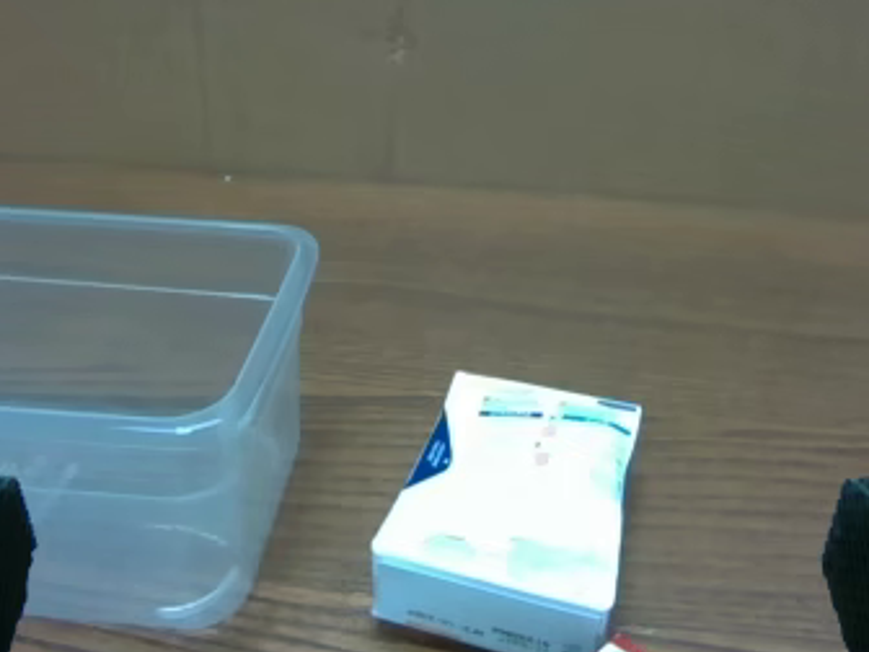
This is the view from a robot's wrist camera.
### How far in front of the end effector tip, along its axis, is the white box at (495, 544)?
About 139 millimeters.

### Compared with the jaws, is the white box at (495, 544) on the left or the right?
Right.

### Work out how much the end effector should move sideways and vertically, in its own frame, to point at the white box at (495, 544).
Right 26 millimeters, then down 146 millimeters.

